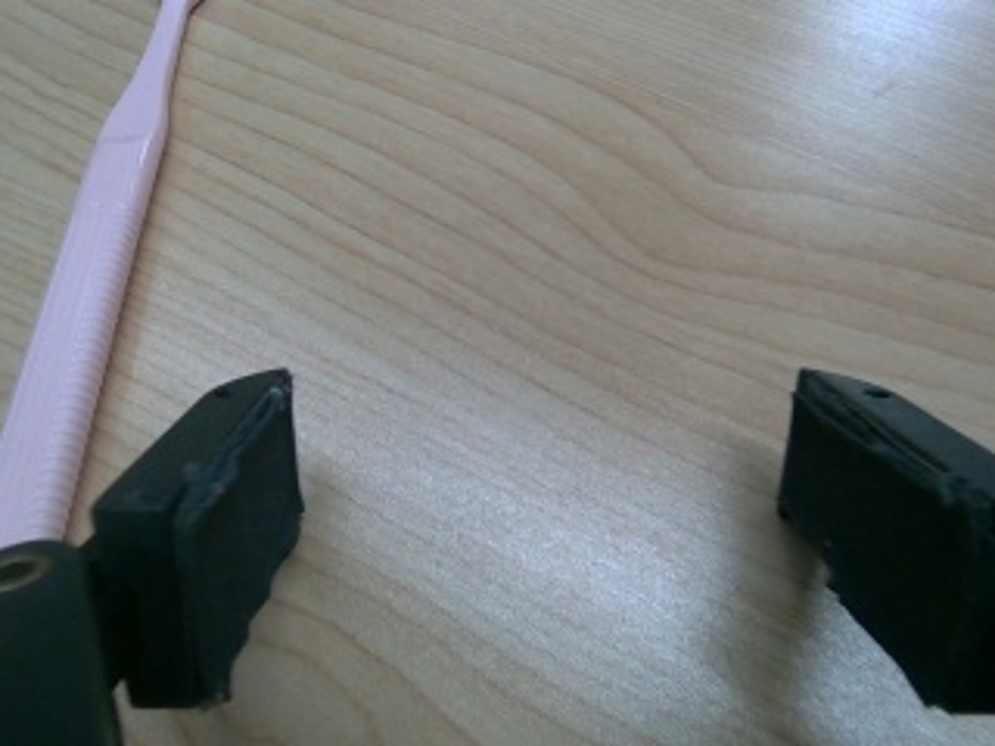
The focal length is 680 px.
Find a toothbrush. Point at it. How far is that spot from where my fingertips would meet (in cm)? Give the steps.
Where the fingertips would meet: at (534, 411), depth ≈ 11.2 cm
Toothbrush: at (29, 480), depth ≈ 10.5 cm
Forward = object depth − fingertip depth = 10.5 − 11.2 = -0.7 cm
Right of the fingertips ≈ -8.0 cm
Down from the fingertips ≈ 1.0 cm
Total distance = √(forward² + right² + down²) = √((-0.7)² + (-8.0)² + 1.0²) = 8.1 cm
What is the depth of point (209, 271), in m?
0.128
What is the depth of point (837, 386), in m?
0.082
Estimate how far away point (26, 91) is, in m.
0.153
